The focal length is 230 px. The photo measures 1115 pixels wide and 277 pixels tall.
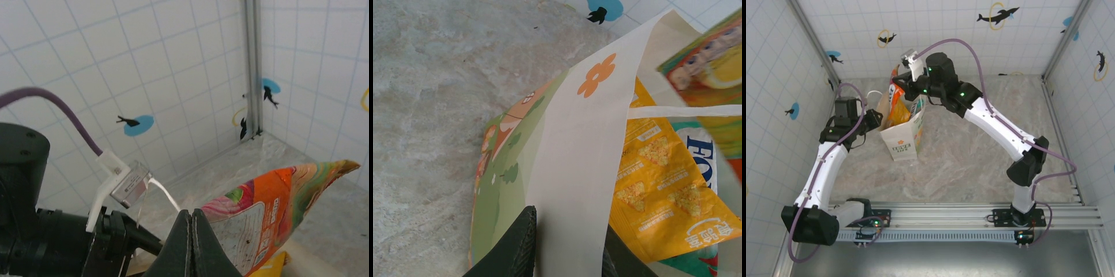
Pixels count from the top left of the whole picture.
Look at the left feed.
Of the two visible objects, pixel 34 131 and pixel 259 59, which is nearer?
pixel 34 131

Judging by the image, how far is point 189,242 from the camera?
6.8cm

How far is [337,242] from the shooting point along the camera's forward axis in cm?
44.6

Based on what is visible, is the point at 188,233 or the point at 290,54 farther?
the point at 290,54

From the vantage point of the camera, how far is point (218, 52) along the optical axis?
1.979 feet

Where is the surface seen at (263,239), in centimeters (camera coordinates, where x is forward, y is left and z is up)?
(13.2, -4.5, -5.9)

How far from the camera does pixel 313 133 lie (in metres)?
0.60

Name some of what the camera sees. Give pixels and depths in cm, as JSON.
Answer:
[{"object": "orange packet", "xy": [271, 202], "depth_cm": 12.9}]

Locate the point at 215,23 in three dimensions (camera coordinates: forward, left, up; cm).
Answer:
(56.0, -7.3, 28.8)

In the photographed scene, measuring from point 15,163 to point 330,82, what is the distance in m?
0.57

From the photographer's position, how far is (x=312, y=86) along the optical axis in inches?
21.23

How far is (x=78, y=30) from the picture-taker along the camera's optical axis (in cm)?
43.4

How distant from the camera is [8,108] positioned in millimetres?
438

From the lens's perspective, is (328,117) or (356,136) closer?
(356,136)

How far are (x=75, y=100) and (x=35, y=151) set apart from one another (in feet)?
1.17

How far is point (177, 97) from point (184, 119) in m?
0.07

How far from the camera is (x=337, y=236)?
17.85 inches

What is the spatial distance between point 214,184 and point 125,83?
356 mm
